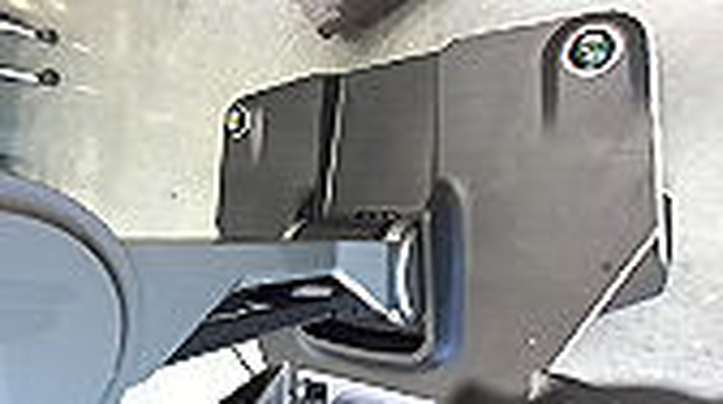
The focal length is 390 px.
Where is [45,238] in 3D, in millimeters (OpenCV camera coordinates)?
(-129, 15, 159)

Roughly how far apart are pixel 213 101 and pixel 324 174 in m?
0.681

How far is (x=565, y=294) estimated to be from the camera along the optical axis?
40.1 centimetres

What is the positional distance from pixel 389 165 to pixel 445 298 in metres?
0.212

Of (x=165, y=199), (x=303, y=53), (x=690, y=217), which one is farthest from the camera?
(x=165, y=199)

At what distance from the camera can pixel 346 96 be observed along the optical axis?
0.638m

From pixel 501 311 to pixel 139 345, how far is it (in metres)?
0.355

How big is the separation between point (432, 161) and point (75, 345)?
1.419ft

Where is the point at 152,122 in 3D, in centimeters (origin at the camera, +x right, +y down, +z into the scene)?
(-68.0, -26.1, 127.2)

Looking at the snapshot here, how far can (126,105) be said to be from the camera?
4.425ft

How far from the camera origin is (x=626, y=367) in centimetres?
61.9

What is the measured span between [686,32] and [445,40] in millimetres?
377

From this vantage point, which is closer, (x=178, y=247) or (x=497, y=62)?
(x=178, y=247)

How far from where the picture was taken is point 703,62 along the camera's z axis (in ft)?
1.876

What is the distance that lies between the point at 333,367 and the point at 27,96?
204.2 centimetres

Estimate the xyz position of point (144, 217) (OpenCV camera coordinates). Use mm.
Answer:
(-726, 51, 1303)

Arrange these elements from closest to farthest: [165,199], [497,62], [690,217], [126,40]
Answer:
[497,62], [690,217], [165,199], [126,40]

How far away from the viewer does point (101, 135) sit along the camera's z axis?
1439 mm

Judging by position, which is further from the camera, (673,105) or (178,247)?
(673,105)

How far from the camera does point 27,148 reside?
1.767 metres

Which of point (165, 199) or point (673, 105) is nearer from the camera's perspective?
point (673, 105)

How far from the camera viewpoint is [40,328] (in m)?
0.156

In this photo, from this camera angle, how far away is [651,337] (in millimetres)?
603
